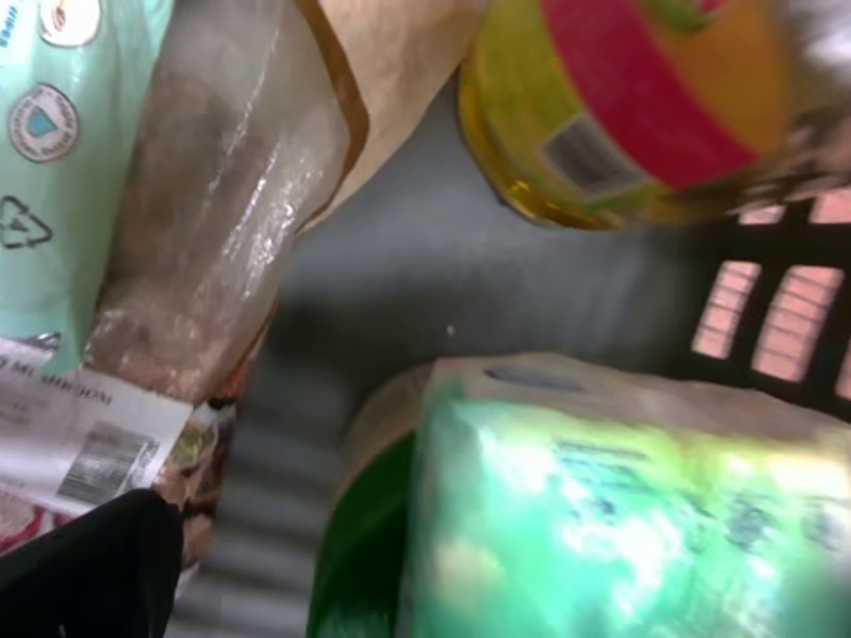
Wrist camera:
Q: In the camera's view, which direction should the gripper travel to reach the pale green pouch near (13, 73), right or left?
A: left
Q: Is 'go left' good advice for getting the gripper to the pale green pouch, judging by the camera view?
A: yes
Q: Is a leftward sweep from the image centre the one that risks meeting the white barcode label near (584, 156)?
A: no
